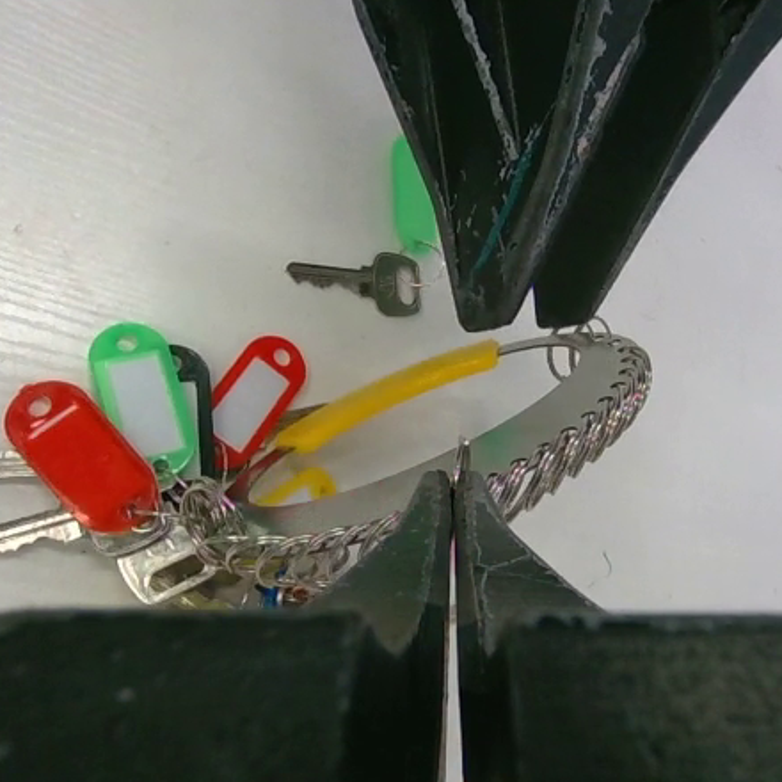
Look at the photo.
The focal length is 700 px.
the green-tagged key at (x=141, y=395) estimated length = 2 inches
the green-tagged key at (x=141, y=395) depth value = 8 inches
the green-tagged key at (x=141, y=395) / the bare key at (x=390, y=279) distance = 4 inches
